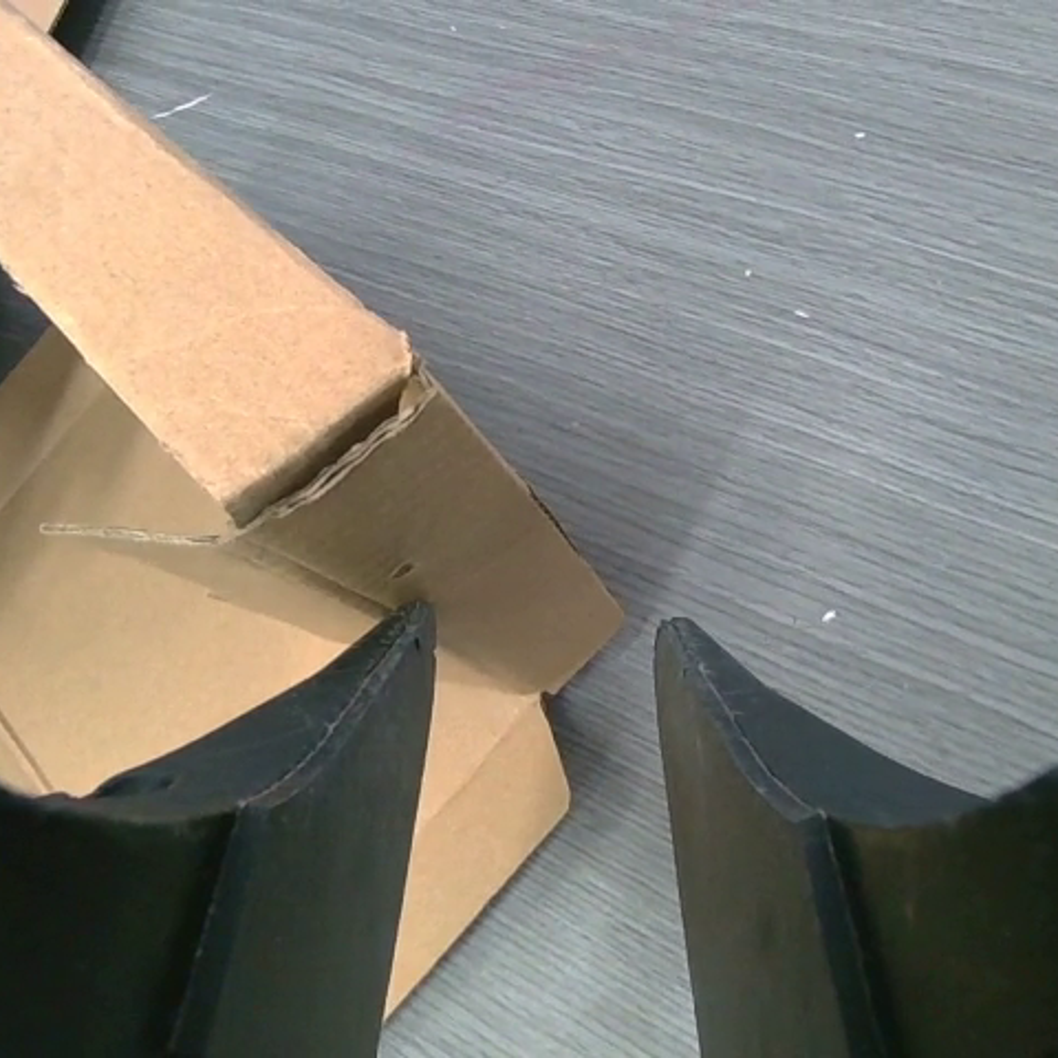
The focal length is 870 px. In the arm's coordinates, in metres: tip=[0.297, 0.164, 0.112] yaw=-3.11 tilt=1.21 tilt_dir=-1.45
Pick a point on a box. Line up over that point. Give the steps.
Box: at (223, 468)
Going straight down, the gripper lands at: (625, 701)
Error right in the picture ≈ -0.024 m
Error up in the picture ≈ 0.009 m
Picture right, in the arm's axes = (cos(yaw), sin(yaw)) = (cos(-3.11), sin(-3.11)) = (-1.000, -0.032)
Picture up, in the arm's axes = (-sin(yaw), cos(yaw)) = (0.032, -1.000)
Move = error right × picture right + error up × picture up = -0.024 × (-1.000, -0.032) + 0.009 × (0.032, -1.000) = (0.024, -0.008) m
New position = tip + move = (0.297, 0.164) + (0.024, -0.008) = (0.321, 0.156) m
Distance to move = √(0.024² + (-0.008)²) = 0.025 m
Lined up before the move (within 0.02 m)? 0.025 ≥ 0.02, so no
